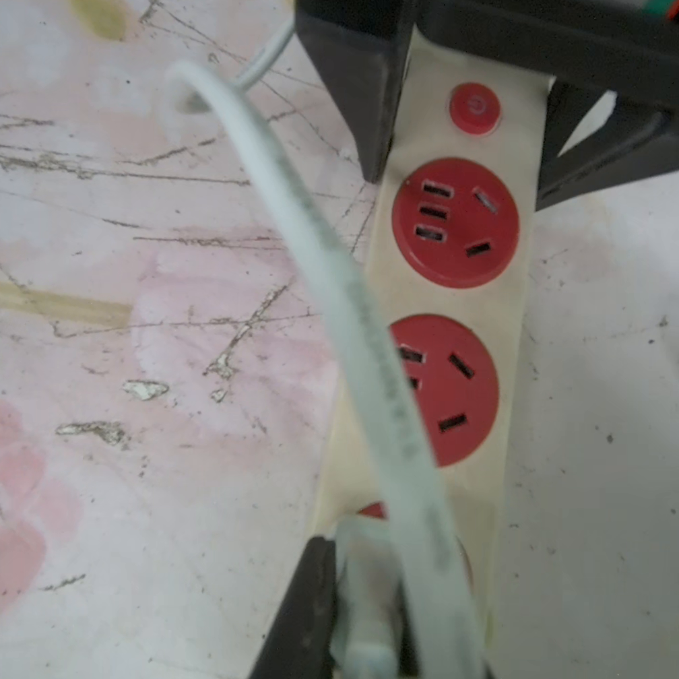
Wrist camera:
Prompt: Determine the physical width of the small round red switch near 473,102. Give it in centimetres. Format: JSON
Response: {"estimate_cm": 1.5}

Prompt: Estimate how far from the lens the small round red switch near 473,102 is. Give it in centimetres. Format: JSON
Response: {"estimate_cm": 13.5}

